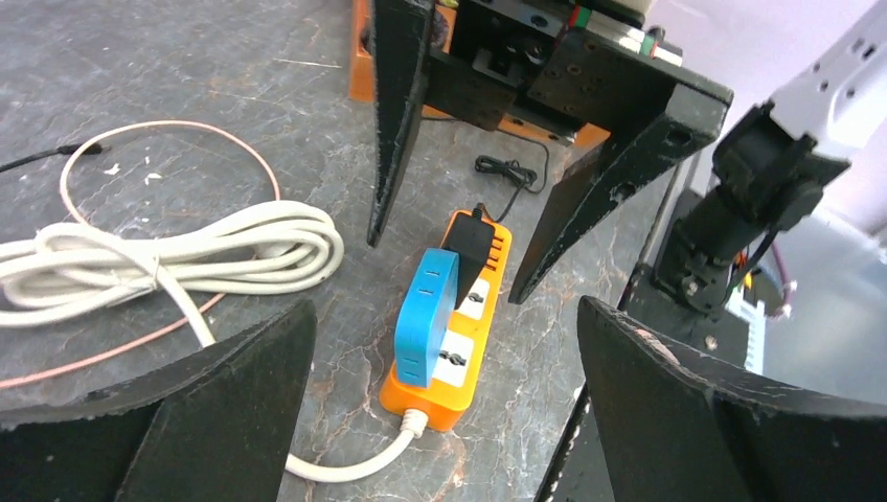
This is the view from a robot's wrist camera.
Q: In top-left-origin pixel coordinates, would checking whether the y of the orange socket strip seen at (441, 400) is below the y of the blue plug numerically return true?
A: no
Q: Were the photo printed and hung upside down on a wall, which of the orange socket strip or the blue plug would be seen nearer the floor?
A: the blue plug
